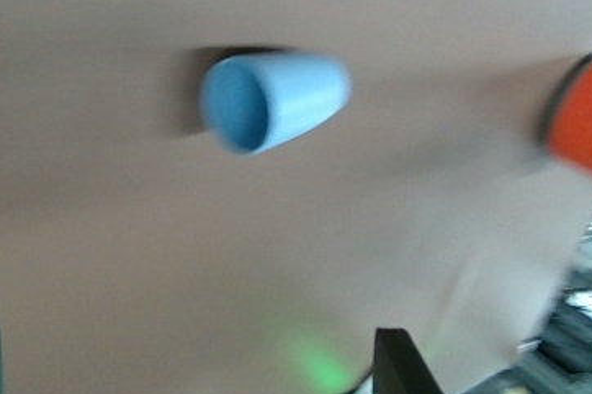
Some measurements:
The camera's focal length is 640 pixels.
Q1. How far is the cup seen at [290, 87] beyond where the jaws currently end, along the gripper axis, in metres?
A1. approx. 0.328m

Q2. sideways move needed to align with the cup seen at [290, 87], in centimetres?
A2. 5.8cm to the right

